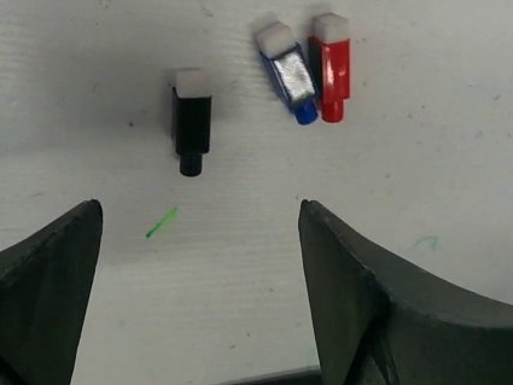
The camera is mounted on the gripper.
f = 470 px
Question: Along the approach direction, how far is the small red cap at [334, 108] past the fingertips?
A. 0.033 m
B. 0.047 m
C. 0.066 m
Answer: B.

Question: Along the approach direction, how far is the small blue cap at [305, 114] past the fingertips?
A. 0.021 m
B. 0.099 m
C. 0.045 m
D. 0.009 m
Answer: C.

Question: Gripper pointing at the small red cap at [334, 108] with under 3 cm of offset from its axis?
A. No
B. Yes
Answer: A.

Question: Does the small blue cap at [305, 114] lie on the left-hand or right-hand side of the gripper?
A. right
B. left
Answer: A.

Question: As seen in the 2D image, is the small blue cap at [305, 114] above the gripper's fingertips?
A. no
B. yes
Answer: B.

